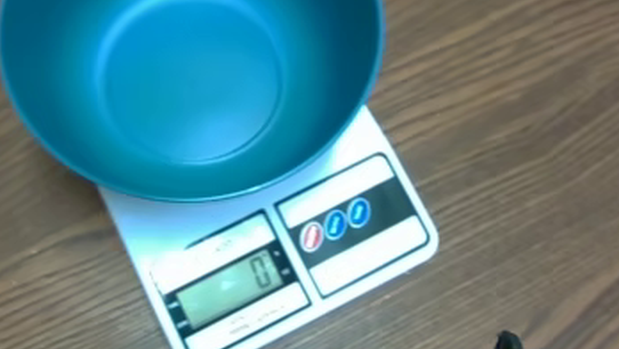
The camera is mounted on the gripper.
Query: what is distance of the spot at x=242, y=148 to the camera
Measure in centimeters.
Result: Around 30.2 centimeters.
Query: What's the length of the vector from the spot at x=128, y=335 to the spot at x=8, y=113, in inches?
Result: Around 5.9 inches.
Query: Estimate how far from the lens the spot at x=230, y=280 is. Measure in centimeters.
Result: Around 29.6 centimeters.
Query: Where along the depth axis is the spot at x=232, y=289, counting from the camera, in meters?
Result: Around 0.295 meters.
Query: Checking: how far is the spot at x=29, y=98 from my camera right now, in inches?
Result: Around 9.3 inches.
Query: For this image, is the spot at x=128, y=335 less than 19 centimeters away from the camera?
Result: No.
